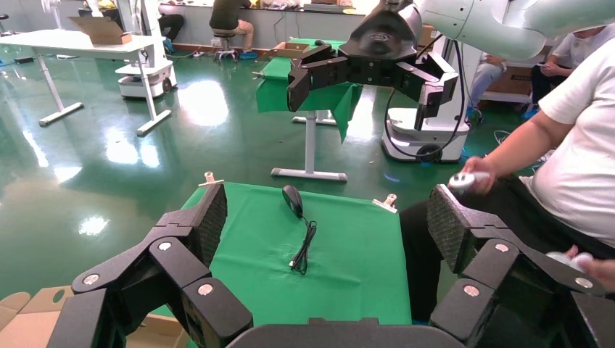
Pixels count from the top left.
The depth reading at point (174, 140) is 3.04 m.
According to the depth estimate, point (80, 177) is 2.48 m from the camera.
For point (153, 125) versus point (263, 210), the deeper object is point (153, 125).
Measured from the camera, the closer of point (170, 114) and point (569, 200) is point (569, 200).
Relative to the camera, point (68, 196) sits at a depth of 2.28 m.
